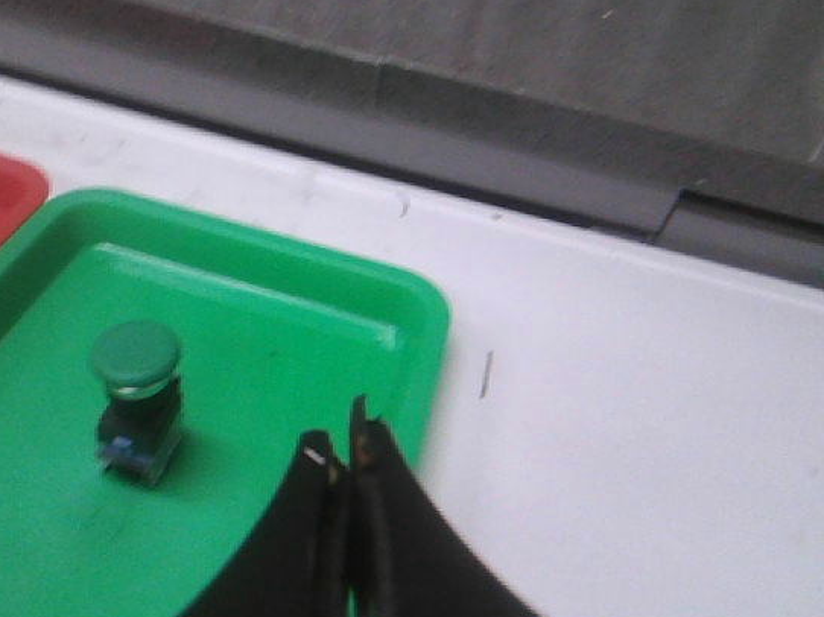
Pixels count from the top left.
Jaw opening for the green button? roughly 0.036 m
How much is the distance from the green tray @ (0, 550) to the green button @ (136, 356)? My estimate is 0.104 m.
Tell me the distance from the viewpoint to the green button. Roughly 0.320 m.
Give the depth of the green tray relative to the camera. Maybe 0.328 m.
